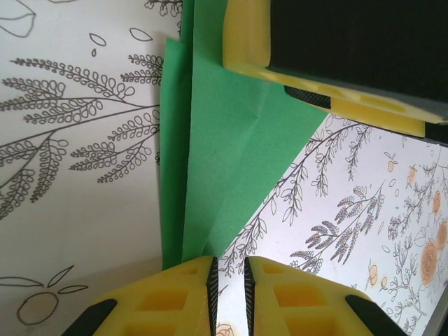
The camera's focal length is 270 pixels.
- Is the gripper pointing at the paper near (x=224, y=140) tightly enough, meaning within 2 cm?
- no
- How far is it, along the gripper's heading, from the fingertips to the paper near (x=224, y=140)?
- 2.2 cm
